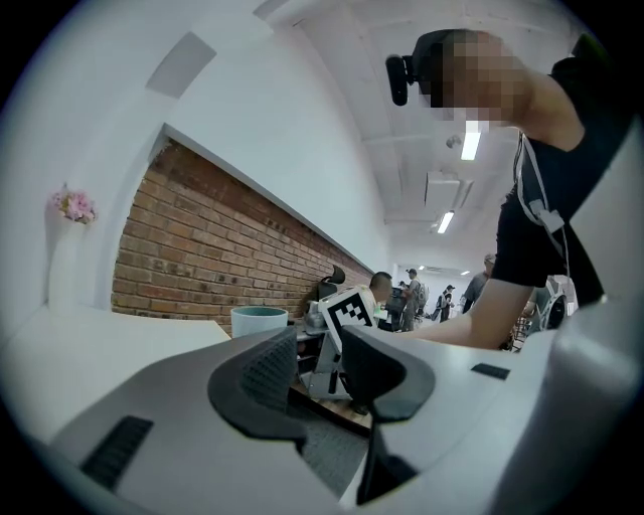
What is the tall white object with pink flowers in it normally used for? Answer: Holding and displaying flowers
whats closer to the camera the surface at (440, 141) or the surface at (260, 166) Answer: The surface at (260, 166)
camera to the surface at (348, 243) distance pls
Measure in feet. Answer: 5.7 feet
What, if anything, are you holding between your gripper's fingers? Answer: Nothing
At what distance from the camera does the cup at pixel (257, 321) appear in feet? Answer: 0.5 feet
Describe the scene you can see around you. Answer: The view is a wide fisheye shot of a bright indoor space with white walls, a section of exposed brick and a white ceiling with strip lights. A person in a dark short-sleeved top, wearing something dark on their head, leans in from the right, and several other people stand in the background. Dark gripper fingers are in the foreground, with a white surface, a light blue-grey cup and pink flowers to the left.
